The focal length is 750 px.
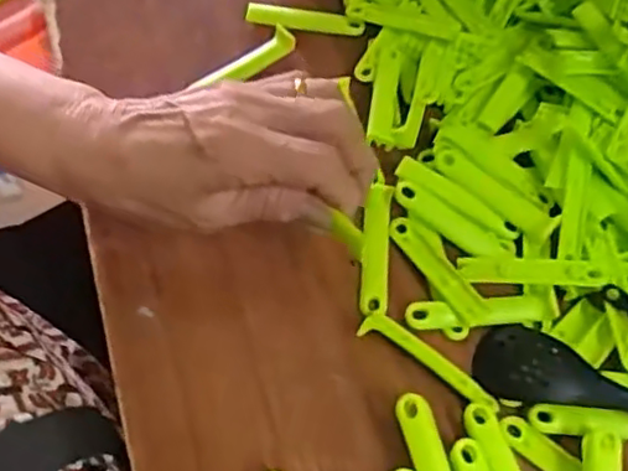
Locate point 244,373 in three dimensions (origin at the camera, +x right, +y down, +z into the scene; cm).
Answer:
(-3.4, 6.8, 37.0)

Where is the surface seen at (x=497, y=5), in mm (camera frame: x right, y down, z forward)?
(119, -150, 482)

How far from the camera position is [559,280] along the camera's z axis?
0.378 m

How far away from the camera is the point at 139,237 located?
1.290 feet

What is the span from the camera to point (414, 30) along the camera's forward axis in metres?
0.465

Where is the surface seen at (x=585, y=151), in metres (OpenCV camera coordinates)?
(0.151, -0.047, 0.410)

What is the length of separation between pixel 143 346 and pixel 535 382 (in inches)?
7.59

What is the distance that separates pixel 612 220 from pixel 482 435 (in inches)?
5.82

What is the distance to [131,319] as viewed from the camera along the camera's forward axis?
1.247 feet

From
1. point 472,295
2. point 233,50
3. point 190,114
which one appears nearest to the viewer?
point 190,114

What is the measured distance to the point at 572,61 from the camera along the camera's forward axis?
420mm

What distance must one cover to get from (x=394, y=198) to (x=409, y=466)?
0.477 ft

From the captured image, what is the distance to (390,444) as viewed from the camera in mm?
341

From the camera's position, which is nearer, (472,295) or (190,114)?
(190,114)

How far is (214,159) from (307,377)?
0.378 feet

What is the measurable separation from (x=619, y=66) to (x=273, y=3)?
0.226 m

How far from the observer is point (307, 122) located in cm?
34.8

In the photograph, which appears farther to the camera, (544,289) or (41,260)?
(41,260)

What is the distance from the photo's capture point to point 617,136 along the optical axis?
15.76 inches

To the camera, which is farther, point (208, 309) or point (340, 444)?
point (208, 309)

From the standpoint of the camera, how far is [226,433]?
1.158ft

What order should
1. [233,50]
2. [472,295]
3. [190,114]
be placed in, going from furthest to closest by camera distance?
[233,50] → [472,295] → [190,114]
